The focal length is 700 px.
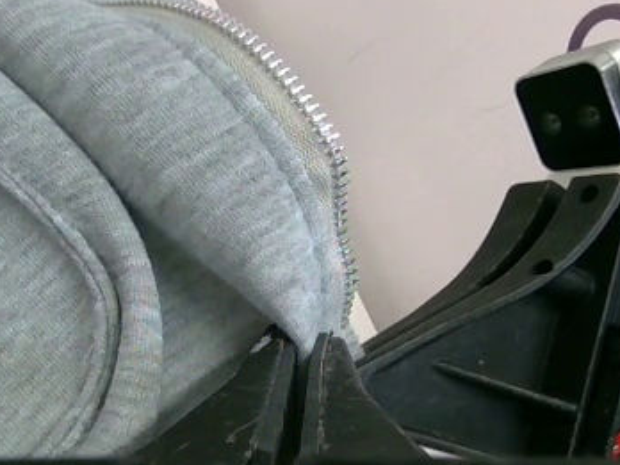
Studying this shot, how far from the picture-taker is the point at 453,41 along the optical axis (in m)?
0.766

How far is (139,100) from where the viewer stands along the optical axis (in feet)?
0.468

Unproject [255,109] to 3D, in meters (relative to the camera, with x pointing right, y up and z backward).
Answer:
(-0.011, 0.025, -0.147)

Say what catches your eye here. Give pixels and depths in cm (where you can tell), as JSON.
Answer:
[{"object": "zipper teeth", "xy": [307, 114]}, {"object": "bottom hem", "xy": [298, 319], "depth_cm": 13.5}]

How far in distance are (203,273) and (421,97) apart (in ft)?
2.214

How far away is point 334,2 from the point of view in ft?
2.681

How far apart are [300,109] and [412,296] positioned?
672 mm

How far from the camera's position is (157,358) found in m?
0.139

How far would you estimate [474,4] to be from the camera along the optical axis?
2.473 feet

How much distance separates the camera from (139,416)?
13.5 cm

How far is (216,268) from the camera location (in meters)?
0.140

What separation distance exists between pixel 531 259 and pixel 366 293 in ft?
2.018

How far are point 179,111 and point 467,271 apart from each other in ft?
0.397

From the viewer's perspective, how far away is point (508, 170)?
29.62 inches

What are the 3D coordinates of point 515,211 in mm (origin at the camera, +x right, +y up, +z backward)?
(73, 7, -247)

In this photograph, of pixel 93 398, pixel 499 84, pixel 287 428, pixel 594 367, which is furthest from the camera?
pixel 499 84

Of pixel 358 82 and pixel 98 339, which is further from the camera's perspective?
pixel 358 82

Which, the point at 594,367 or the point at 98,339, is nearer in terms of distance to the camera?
the point at 98,339
